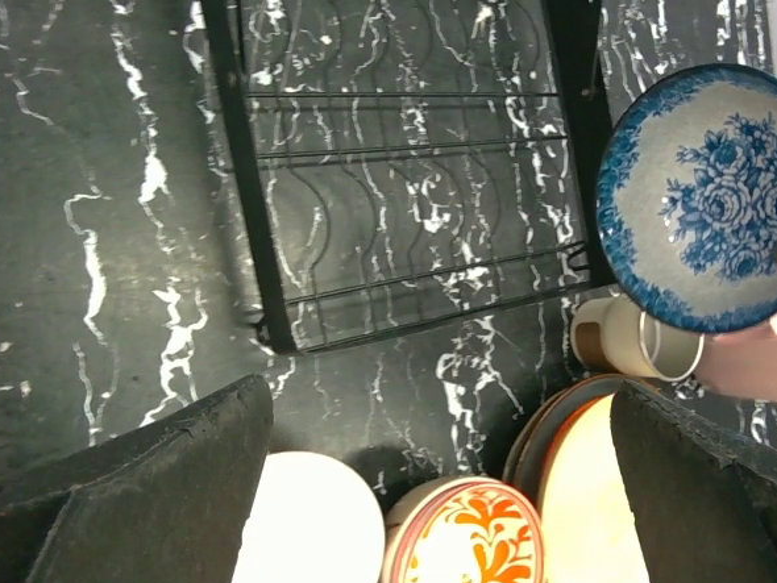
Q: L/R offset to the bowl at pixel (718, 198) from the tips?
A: Roughly 131 mm right.
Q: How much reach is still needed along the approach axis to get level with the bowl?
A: Something like 136 mm.
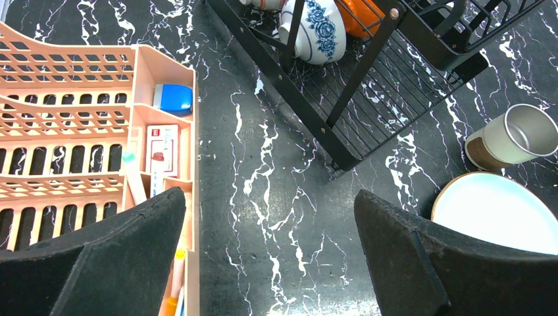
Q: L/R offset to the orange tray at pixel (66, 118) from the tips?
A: Roughly 242 mm left.
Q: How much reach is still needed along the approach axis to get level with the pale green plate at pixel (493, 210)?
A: Something like 124 mm.
